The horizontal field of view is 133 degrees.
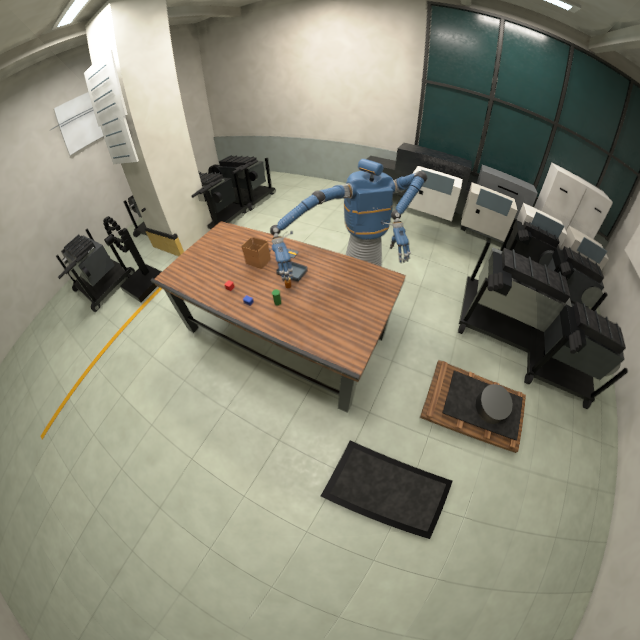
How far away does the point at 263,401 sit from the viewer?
2484 millimetres

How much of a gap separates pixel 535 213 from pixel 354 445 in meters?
3.63

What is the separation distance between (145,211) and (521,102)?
19.854 ft

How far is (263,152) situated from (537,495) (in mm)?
7602

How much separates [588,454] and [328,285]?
351.4 centimetres

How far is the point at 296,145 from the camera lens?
5.06m

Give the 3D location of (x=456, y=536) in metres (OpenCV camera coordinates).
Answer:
(1.149, 1.823, 1.616)

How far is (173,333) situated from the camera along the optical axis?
2.99 meters

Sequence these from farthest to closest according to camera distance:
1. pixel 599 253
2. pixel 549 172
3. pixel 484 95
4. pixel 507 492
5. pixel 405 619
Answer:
1. pixel 549 172
2. pixel 484 95
3. pixel 599 253
4. pixel 507 492
5. pixel 405 619

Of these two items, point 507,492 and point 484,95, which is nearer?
point 507,492

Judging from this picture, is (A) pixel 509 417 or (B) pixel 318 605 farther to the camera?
(A) pixel 509 417

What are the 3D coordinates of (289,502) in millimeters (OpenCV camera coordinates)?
(-250, 1494, 1911)

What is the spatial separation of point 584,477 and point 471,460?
1.61 metres

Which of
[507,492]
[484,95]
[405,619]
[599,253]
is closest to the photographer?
[405,619]

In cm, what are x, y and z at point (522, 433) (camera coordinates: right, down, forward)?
(205.9, 115.4, 211.1)

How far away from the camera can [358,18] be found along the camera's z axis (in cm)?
253.4

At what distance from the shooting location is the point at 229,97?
4660mm

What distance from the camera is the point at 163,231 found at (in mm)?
3642

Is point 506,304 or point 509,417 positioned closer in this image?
point 509,417

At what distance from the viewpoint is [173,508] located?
180.3 centimetres

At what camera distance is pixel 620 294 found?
250.9 cm

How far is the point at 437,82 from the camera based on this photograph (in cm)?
286.4

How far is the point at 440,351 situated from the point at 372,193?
69.30 inches
